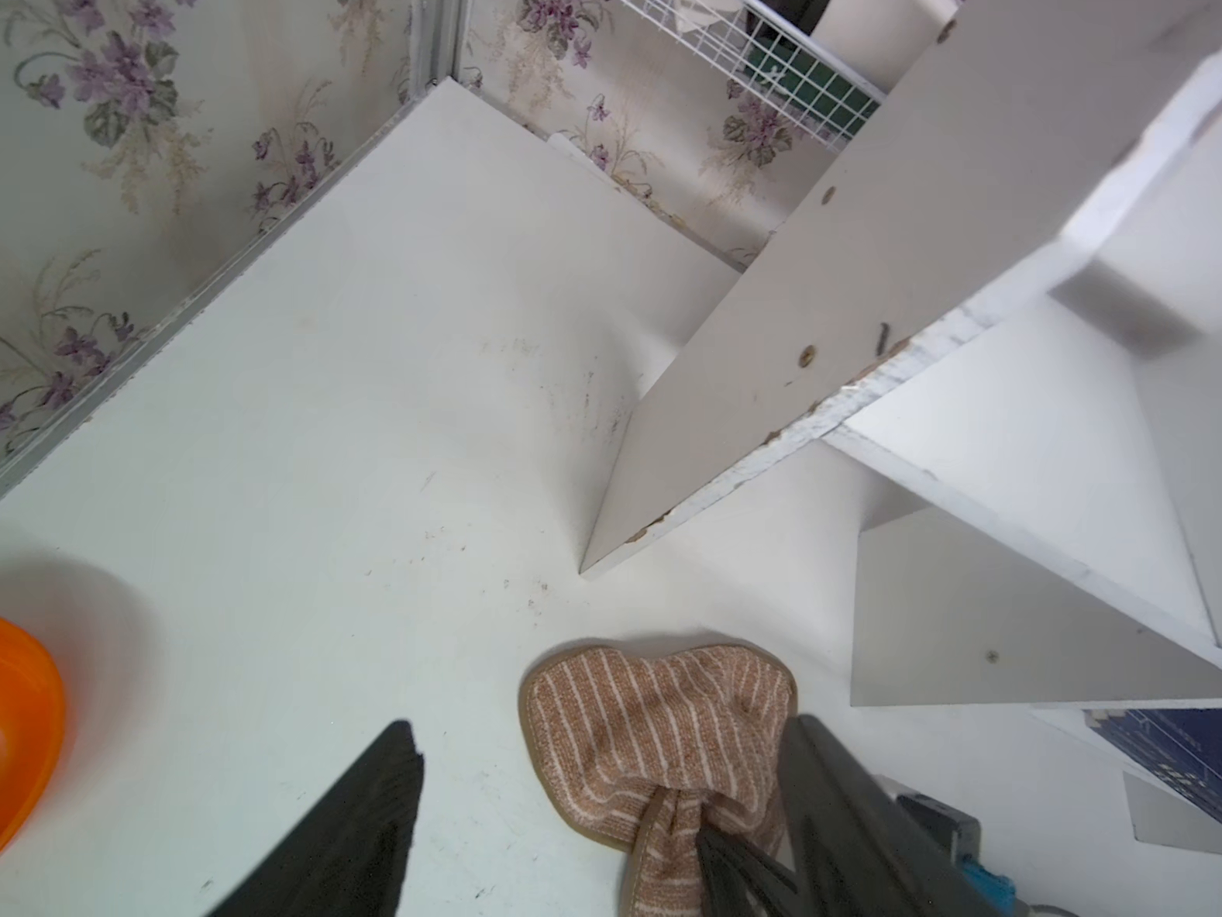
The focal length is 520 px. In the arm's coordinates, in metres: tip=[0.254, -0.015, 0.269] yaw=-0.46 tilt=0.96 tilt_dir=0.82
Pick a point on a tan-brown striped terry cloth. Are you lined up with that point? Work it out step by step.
Tan-brown striped terry cloth: at (653, 737)
Going straight down, the gripper lands at: (440, 715)
Offset right in the image ≈ 0.130 m
Offset up in the image ≈ -0.013 m
Image right, in the arm's axes = (cos(yaw), sin(yaw)) = (cos(-0.46), sin(-0.46)) = (0.896, -0.444)
Image up, in the arm's axes = (-sin(yaw), cos(yaw)) = (0.444, 0.896)
Move = offset right × image right + offset up × image up = 0.130 × (0.896, -0.444) + (-0.013) × (0.444, 0.896) = (0.111, -0.069) m
New position = tip + move = (0.254, -0.015) + (0.111, -0.069) = (0.365, -0.084) m
Distance to move = √(0.111² + (-0.069)²) = 0.131 m
Lined up (within 0.02 m)? 0.131 ≥ 0.02, so no
